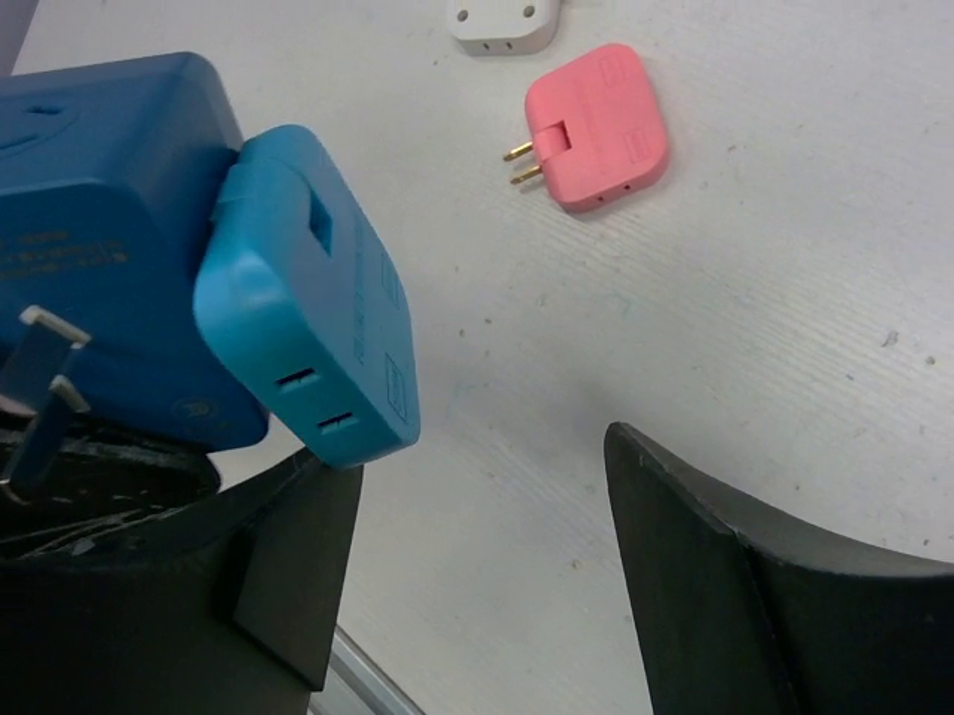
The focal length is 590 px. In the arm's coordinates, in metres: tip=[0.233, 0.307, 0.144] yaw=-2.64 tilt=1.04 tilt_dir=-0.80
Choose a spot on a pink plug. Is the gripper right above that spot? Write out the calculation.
Pink plug: at (598, 142)
Where the gripper would land: (483, 437)
Error right in the image ≈ 0.007 m
Error up in the image ≈ 0.129 m
Image right, in the arm's axes = (cos(yaw), sin(yaw)) = (cos(-2.64), sin(-2.64)) = (-0.877, -0.481)
Image up, in the arm's axes = (-sin(yaw), cos(yaw)) = (0.481, -0.877)
Move = error right × image right + error up × image up = 0.007 × (-0.877, -0.481) + 0.129 × (0.481, -0.877) = (0.056, -0.116) m
Target = tip + move = (0.233, 0.307) + (0.056, -0.116) = (0.289, 0.191) m
Length of the move = √(0.056² + (-0.116)²) = 0.129 m
Lined up (within 0.02 m)? 0.129 ≥ 0.02, so no
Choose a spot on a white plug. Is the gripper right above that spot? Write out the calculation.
White plug: at (485, 26)
Where the gripper would land: (483, 437)
Error right in the image ≈ -0.048 m
Error up in the image ≈ 0.198 m
Image right, in the arm's axes = (cos(yaw), sin(yaw)) = (cos(-2.64), sin(-2.64)) = (-0.877, -0.481)
Image up, in the arm's axes = (-sin(yaw), cos(yaw)) = (0.481, -0.877)
Move = error right × image right + error up × image up = -0.048 × (-0.877, -0.481) + 0.198 × (0.481, -0.877) = (0.137, -0.151) m
Target = tip + move = (0.233, 0.307) + (0.137, -0.151) = (0.370, 0.156) m
Length of the move = √(0.137² + (-0.151)²) = 0.204 m
Lined up (within 0.02 m)? 0.204 ≥ 0.02, so no
